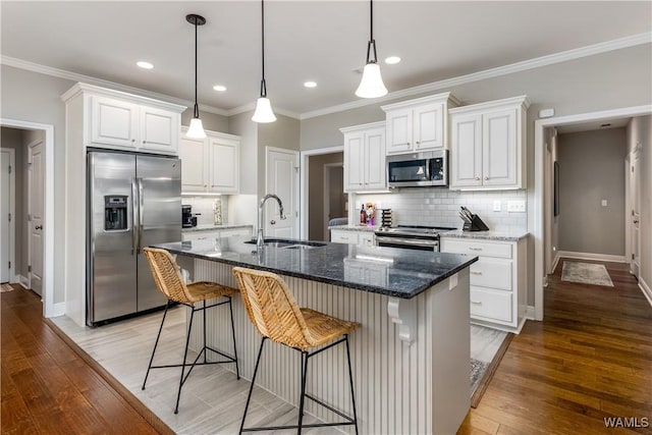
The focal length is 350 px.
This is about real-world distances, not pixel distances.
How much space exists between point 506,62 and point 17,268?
7358mm

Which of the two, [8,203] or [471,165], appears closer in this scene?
[471,165]

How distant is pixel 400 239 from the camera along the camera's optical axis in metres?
3.91

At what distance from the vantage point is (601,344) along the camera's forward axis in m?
3.02

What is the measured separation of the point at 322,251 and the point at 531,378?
174 centimetres

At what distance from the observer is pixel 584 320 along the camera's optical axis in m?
3.65

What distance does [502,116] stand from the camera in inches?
139

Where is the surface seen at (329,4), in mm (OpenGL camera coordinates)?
(27, 1606, -2637)

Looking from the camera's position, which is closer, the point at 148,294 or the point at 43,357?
the point at 43,357

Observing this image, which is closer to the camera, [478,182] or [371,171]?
[478,182]

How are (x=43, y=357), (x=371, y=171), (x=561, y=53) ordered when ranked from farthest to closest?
1. (x=371, y=171)
2. (x=561, y=53)
3. (x=43, y=357)

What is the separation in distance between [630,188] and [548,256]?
7.27ft

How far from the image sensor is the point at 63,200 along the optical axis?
393cm

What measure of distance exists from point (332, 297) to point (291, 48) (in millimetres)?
2526

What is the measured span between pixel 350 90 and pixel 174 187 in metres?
2.53

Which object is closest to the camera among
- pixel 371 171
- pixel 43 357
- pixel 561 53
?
pixel 43 357

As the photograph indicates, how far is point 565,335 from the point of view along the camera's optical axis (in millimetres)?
3250

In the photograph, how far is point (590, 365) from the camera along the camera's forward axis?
2646 millimetres

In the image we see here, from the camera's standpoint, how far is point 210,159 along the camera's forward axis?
5.03 metres

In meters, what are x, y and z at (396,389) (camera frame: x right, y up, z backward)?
(0.35, -0.85, -1.73)

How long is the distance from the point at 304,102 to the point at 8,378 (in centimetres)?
431

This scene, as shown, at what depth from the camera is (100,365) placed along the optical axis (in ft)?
9.04

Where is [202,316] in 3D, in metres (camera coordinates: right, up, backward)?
(-1.05, -0.84, -2.97)
